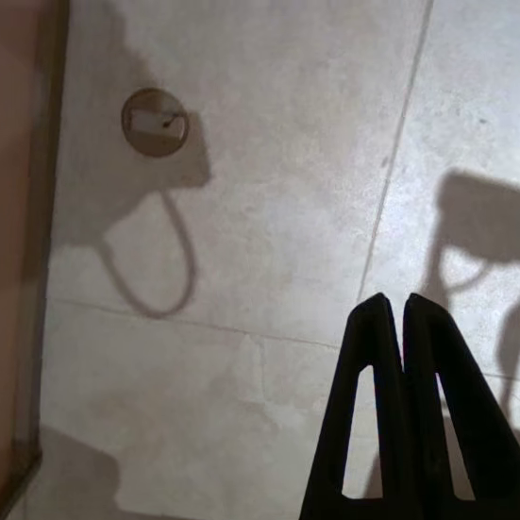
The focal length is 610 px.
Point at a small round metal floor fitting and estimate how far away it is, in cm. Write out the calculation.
Location: (156, 122)
Endpoints: (128, 142), (179, 103)
Span in the image = √((179 - 128)² + (142 - 103)²) = 64 px
Physical span ≈ 5.9 cm
Depth = focal length × physical span / span in the image = 610 × 5.9 / 64 = 56.2 cm
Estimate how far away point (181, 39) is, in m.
0.539
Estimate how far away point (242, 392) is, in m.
0.653
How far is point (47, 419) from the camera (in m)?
0.640
